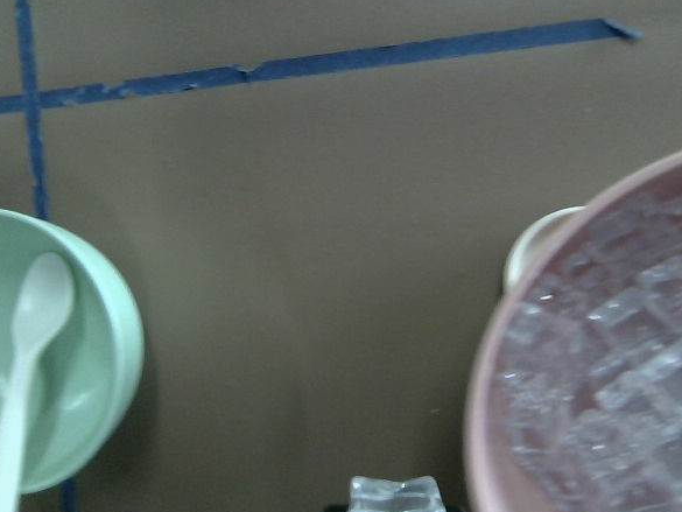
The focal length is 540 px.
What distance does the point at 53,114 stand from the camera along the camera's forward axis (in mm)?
308

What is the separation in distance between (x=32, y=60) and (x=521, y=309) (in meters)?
0.298

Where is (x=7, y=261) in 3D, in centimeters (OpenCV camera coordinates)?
(-18.3, 0.3, 29.8)

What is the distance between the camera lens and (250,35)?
28.4cm

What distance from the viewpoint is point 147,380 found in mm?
307

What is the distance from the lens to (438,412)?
27.6cm

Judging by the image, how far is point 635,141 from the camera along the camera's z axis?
9.91 inches

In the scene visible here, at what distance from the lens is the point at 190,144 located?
29.4cm

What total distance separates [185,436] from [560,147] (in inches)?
9.85

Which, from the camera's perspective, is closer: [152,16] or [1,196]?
[152,16]

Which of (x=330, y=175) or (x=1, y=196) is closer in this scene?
(x=330, y=175)

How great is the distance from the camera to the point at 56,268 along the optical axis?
299 mm

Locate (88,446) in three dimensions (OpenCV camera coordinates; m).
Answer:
(-0.131, 0.098, 0.282)

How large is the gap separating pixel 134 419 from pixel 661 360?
266 mm

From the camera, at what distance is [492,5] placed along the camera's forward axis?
0.855 feet

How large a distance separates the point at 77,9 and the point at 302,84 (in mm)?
139

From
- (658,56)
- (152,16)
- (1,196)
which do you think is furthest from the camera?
(1,196)

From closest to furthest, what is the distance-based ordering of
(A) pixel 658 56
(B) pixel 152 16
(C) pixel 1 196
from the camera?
(A) pixel 658 56
(B) pixel 152 16
(C) pixel 1 196

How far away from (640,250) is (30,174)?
0.315 metres

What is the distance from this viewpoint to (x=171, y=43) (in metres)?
0.293

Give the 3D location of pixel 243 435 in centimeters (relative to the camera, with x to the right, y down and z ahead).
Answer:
(-5.4, 9.8, 29.8)

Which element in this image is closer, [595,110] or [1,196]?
[595,110]

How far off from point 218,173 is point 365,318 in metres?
0.111
